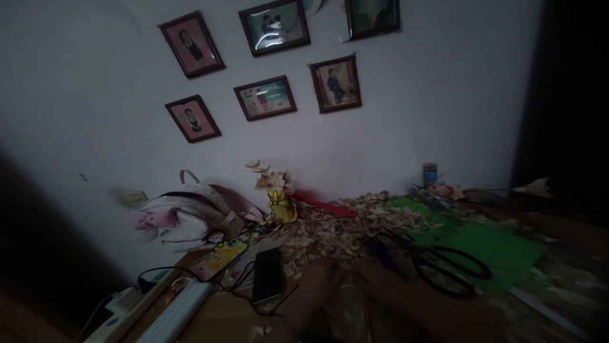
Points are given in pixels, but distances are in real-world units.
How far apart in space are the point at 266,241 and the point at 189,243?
24.9 cm

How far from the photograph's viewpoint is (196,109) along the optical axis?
58.4 cm

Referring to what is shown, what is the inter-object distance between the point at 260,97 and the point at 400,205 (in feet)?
2.474

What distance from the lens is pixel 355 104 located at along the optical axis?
0.549 m

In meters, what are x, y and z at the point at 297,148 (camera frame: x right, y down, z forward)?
(-0.028, -0.120, 0.630)

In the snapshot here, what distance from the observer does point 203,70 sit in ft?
1.727

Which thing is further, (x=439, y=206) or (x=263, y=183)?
(x=439, y=206)

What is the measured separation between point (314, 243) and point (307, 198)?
0.825 ft

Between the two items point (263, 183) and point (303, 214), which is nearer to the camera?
point (263, 183)

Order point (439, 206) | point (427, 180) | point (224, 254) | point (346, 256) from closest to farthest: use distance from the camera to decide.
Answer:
1. point (346, 256)
2. point (224, 254)
3. point (439, 206)
4. point (427, 180)

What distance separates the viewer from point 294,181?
17.75 inches

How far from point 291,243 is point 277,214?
0.577ft

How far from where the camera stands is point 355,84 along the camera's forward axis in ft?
1.723

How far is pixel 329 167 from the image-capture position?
64.1 cm

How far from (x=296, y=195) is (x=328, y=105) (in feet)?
1.524

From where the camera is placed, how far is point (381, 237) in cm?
44.4

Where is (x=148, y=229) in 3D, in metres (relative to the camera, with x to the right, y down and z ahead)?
(-0.503, 0.258, 0.481)

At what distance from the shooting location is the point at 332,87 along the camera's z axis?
0.527m

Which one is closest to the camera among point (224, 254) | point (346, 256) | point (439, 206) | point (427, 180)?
point (346, 256)

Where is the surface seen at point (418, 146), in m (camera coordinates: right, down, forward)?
(0.463, -0.124, 0.604)

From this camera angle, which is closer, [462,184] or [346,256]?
[346,256]

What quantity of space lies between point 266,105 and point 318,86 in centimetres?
21.2

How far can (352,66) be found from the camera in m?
0.506
